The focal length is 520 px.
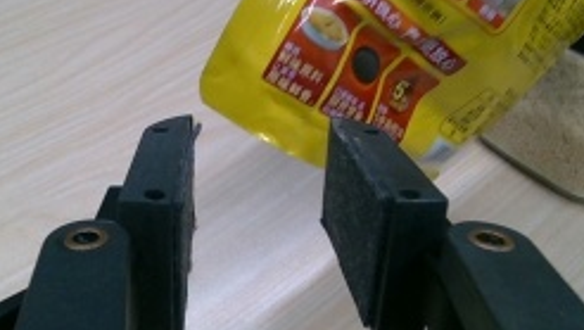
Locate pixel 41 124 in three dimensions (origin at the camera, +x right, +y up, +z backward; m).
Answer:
(-0.138, 0.022, -0.269)

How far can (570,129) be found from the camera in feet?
0.749

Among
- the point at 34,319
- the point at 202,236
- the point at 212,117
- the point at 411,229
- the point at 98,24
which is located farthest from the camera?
the point at 98,24

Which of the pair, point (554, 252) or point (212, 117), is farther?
point (212, 117)

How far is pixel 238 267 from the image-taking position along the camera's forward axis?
21.4cm

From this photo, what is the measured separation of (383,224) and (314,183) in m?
0.166

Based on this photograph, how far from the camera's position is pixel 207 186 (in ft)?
0.799

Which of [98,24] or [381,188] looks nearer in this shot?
[381,188]

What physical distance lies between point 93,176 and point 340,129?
0.580 ft

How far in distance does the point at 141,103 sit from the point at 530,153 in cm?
19.8

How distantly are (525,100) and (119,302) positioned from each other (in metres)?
0.221

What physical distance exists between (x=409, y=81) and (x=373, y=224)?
8.0 cm

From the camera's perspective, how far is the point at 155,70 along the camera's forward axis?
12.09 inches

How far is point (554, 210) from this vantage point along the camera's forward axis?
0.798ft

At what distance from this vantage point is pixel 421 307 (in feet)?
0.281

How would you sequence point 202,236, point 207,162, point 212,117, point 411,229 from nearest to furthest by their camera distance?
point 411,229, point 202,236, point 207,162, point 212,117

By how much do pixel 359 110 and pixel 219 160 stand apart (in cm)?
12.0

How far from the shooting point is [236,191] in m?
0.242

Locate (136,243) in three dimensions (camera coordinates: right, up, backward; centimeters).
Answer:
(-2.4, -1.2, -7.7)

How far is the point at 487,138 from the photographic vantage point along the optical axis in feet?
0.868

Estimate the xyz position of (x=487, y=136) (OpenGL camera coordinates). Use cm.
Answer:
(9.4, 1.4, -26.3)

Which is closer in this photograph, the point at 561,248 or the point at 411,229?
the point at 411,229

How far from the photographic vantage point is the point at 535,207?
0.243 meters
